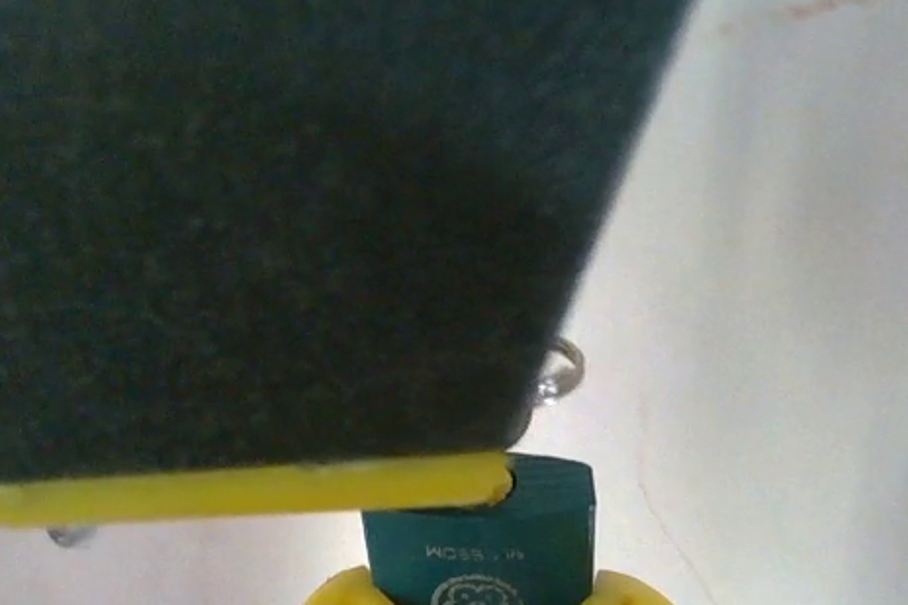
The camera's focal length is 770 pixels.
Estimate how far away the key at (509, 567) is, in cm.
8.2
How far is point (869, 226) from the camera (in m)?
0.149
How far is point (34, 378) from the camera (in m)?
0.042
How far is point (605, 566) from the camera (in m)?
0.175
